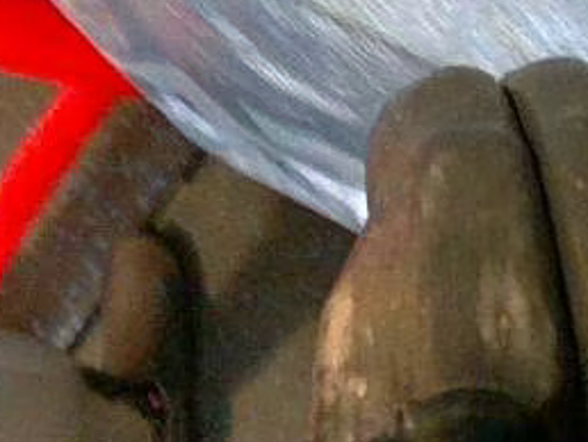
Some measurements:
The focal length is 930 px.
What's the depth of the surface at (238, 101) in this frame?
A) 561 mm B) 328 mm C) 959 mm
B

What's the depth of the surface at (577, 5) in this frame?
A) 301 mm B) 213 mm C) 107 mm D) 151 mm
D

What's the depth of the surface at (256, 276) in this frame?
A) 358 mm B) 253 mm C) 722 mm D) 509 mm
C

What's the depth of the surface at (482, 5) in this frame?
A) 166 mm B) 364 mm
A

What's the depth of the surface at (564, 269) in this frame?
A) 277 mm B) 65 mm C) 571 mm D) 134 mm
B

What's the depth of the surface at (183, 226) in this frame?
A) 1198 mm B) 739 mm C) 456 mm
B

